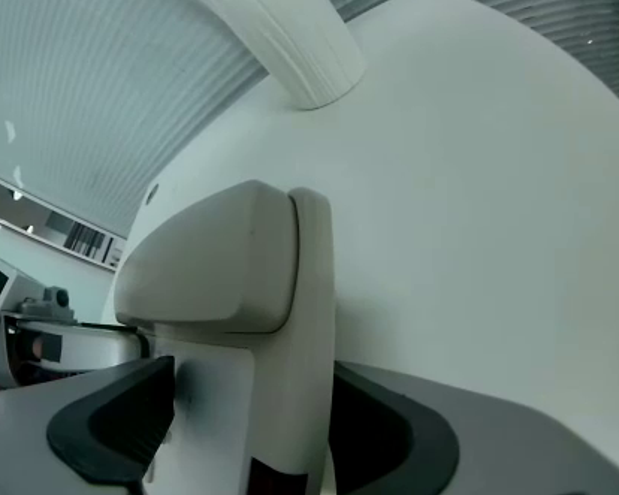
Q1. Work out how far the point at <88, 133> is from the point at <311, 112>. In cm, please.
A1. 61.3

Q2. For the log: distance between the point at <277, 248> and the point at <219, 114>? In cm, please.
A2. 48.6

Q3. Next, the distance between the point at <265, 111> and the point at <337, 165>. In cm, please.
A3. 18.2

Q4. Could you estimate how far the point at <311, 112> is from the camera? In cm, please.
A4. 21.8

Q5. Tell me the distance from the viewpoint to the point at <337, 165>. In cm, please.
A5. 17.2

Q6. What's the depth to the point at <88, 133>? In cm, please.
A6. 37.3

